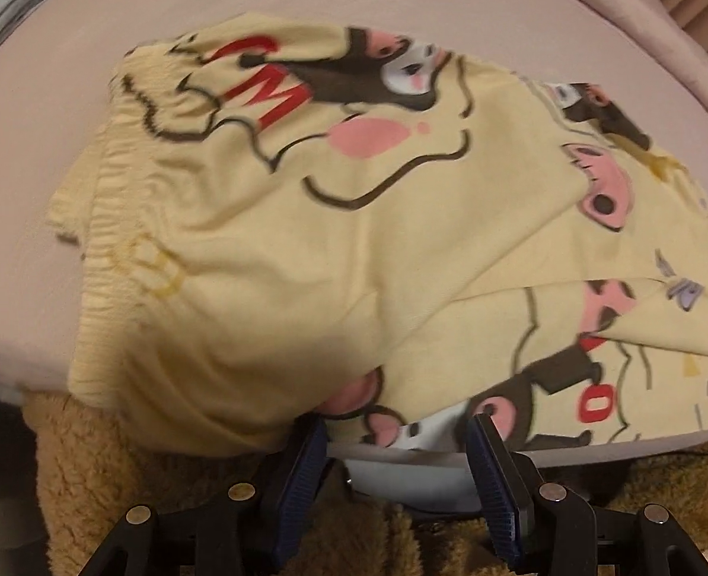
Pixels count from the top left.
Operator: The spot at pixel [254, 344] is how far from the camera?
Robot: 4 inches
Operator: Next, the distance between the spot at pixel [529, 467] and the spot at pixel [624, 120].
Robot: 10 inches
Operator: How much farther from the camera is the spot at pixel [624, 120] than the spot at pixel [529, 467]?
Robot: 5 inches
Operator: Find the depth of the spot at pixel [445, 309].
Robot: 5 inches
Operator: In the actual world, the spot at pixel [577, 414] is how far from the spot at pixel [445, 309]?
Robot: 3 inches
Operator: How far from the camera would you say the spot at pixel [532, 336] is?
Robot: 5 inches
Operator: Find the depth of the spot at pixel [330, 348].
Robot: 4 inches
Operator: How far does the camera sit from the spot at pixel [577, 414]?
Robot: 5 inches
